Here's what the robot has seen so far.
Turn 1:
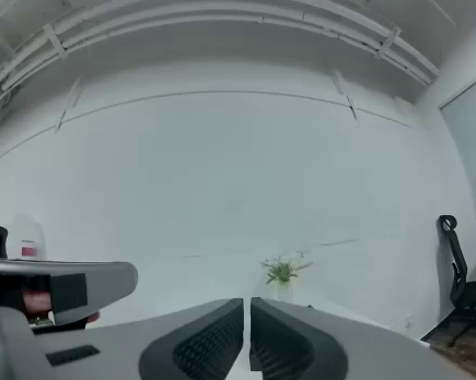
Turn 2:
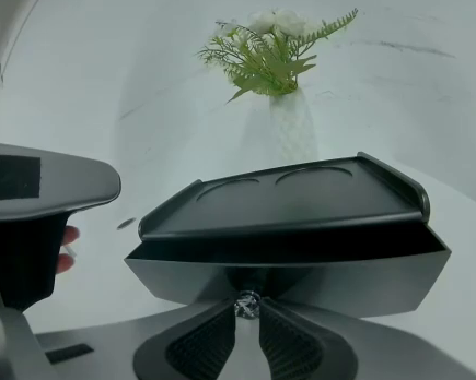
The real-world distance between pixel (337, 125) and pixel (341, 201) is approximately 325 mm.
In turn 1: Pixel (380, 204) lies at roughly 897 mm from the camera.
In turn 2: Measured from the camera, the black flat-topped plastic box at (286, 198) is 135 mm away.
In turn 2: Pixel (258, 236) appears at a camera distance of 114 mm.
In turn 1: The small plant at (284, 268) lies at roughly 562 mm from the camera.
